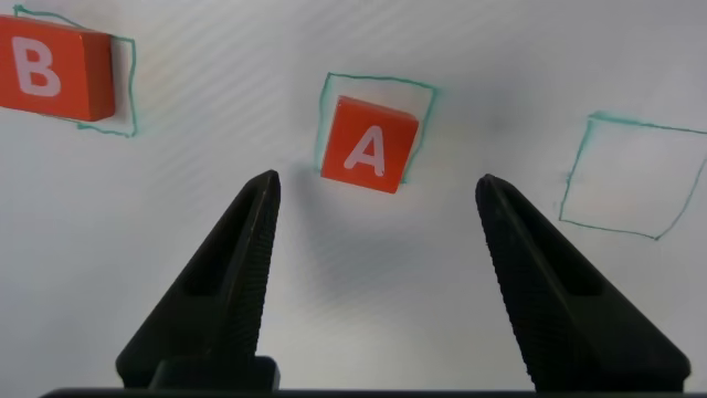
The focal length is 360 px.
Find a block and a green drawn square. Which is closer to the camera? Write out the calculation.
Block: pixel (55, 55), depth ≈ 11.6 cm
Green drawn square: pixel (317, 145), depth ≈ 14.4 cm
Comparison: 11.6 < 14.4
Closer: block
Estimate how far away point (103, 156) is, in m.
0.143
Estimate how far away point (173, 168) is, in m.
0.146
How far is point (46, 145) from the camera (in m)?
0.141
